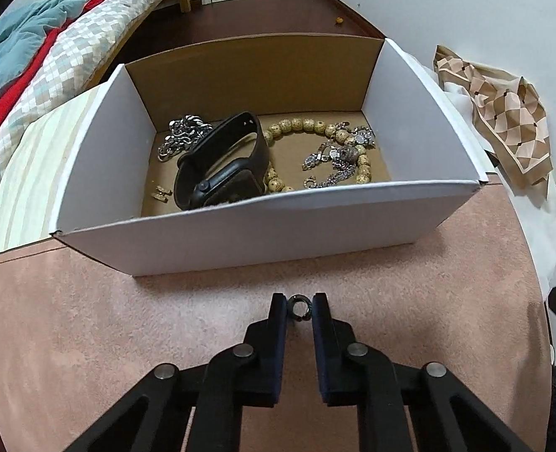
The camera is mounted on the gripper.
Query: hey which is further back, the pink mat at <128, 326> or the black watch at <220, 158>
A: the pink mat
B: the black watch
Result: B
Query: hey which is further back, the point at <299, 15> or the point at <143, 290>
A: the point at <143, 290>
B: the point at <299, 15>
Result: B
Query: hey which is further back, the point at <352, 173> or the white box at <253, 238>
A: the white box at <253, 238>
B: the point at <352, 173>
Result: B
Query: hey which is further back, the point at <444, 369> or the point at <239, 104>
A: the point at <239, 104>
B: the point at <444, 369>
Result: A
